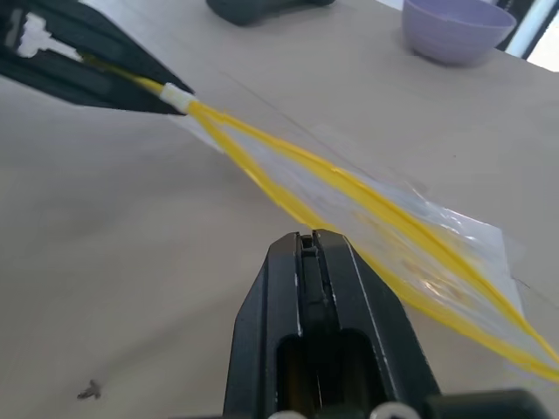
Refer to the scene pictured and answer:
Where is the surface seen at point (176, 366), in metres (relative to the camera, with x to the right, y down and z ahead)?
(-0.043, 0.067, 0.147)

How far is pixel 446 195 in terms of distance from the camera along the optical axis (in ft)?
0.800

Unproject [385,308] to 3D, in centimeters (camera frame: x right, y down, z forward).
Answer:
(2.0, 1.8, 6.4)

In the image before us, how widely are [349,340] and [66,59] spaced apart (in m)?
0.167

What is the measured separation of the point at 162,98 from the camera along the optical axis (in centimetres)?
15.9

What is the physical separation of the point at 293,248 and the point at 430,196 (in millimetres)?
191

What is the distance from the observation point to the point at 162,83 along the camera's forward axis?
0.160m

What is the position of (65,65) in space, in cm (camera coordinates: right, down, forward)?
(-9.4, -6.4, 15.1)

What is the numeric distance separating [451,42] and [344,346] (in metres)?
0.426

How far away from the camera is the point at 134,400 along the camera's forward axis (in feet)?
0.447

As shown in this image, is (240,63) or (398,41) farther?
(398,41)

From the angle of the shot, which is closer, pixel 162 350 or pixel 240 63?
pixel 162 350

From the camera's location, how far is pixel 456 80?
1.243 ft

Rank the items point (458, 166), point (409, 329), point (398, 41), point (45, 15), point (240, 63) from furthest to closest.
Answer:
point (398, 41), point (240, 63), point (458, 166), point (45, 15), point (409, 329)

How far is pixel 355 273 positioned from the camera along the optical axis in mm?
70

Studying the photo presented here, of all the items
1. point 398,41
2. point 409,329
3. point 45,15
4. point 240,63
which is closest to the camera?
point 409,329

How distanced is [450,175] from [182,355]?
22.4 cm

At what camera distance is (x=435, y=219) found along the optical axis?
21.7cm

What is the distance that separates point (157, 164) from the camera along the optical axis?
22.7 cm

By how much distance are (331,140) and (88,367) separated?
8.41 inches

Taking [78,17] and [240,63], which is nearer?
[78,17]

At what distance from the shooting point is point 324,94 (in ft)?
1.044
